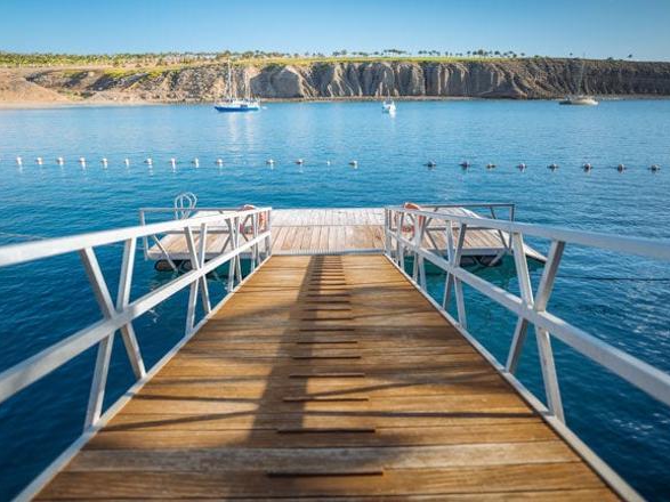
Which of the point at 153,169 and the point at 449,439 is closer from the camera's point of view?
the point at 449,439

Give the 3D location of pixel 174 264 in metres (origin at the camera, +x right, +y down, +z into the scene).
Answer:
(-4.74, 0.39, 11.96)

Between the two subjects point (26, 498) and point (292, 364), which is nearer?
point (26, 498)

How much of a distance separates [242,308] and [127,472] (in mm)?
3246

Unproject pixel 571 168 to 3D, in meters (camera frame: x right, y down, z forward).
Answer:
(18.44, -6.46, 31.48)

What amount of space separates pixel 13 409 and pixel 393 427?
22.6ft

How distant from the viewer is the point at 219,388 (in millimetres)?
3315

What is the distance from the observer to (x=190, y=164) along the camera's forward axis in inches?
1372

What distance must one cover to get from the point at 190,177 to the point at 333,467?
3005 cm

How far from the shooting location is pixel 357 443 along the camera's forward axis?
2.58m

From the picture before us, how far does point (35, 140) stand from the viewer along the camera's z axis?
1907 inches

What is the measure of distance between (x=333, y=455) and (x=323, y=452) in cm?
7

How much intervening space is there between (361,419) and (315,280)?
4.47 m

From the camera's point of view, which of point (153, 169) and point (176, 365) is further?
point (153, 169)

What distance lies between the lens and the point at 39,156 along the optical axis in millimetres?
37035

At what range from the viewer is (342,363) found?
379cm

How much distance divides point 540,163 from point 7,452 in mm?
36957

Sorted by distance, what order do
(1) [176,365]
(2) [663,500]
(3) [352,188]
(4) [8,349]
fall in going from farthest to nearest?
(3) [352,188] → (4) [8,349] → (2) [663,500] → (1) [176,365]

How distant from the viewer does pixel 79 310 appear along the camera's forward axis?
10202mm

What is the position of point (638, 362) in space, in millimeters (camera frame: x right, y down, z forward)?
(1450, 531, 1924)

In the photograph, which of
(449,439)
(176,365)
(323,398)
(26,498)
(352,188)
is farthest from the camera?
(352,188)

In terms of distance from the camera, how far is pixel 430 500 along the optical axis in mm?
2129

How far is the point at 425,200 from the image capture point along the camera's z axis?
2268 cm
